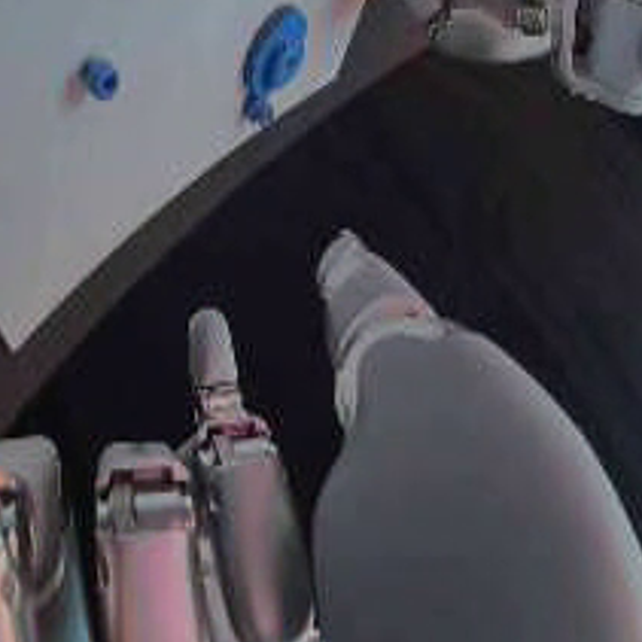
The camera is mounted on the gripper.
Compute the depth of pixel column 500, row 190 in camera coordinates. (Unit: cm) 121.4 cm
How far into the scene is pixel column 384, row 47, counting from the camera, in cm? 53.0 cm
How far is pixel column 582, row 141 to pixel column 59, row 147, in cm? 203.8 cm
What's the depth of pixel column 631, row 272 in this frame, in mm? 1348 mm
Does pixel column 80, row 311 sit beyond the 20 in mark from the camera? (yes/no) No
